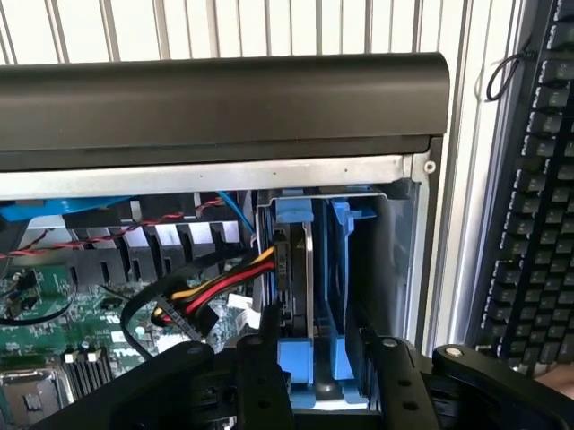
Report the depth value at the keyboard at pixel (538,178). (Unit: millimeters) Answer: It's roughly 288 mm from the lens.
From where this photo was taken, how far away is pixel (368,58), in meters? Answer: Roughly 0.133 m.
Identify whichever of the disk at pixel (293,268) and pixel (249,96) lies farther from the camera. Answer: The disk at pixel (293,268) is the more distant one.
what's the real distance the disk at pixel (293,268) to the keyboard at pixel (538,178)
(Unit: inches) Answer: ~9.5 in
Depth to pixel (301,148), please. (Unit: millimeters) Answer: Approximately 136 mm.
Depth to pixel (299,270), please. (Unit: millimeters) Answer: 173 mm from the camera.
